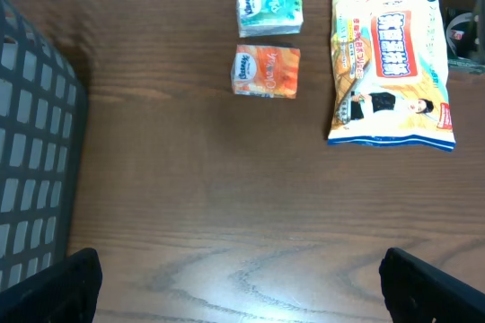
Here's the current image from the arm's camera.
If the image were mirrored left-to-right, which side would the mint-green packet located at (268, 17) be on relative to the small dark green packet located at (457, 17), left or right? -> Right.
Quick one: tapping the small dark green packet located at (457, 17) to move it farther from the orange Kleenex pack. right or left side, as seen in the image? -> Left.
